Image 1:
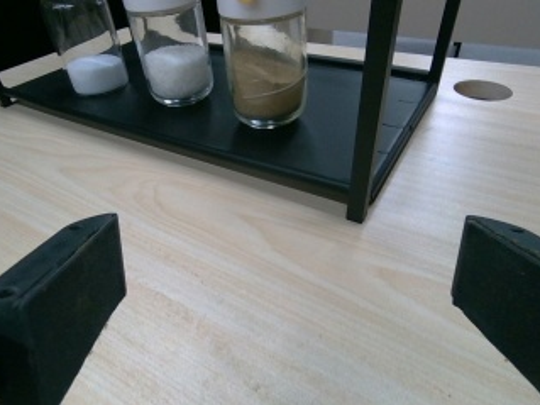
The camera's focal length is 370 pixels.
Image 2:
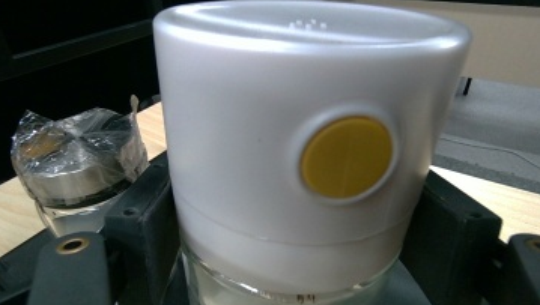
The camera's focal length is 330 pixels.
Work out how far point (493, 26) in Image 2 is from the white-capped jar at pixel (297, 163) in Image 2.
1435 millimeters
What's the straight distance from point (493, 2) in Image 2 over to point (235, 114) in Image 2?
162 millimeters
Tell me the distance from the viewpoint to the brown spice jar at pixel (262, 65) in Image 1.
247 millimeters
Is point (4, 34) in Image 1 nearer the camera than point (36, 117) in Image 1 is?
nope
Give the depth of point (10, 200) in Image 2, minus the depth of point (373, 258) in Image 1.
89 millimeters
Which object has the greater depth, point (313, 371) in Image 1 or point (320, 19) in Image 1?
point (320, 19) in Image 1
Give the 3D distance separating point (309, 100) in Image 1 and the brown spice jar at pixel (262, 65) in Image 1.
85 millimeters
